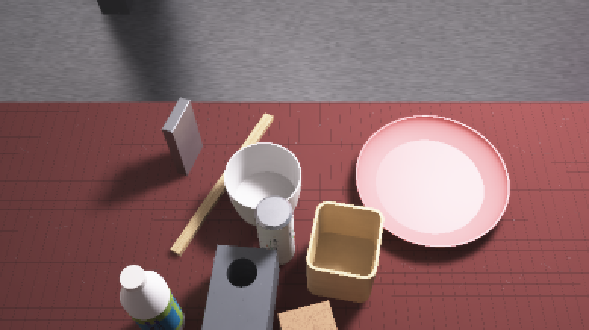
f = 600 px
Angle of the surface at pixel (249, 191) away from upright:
90°
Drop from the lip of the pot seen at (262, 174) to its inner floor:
73mm
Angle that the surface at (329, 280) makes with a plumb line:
0°
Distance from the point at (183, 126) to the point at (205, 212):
142mm
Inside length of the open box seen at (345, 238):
101mm
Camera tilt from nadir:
32°
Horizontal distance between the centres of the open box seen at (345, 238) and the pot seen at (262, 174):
171mm
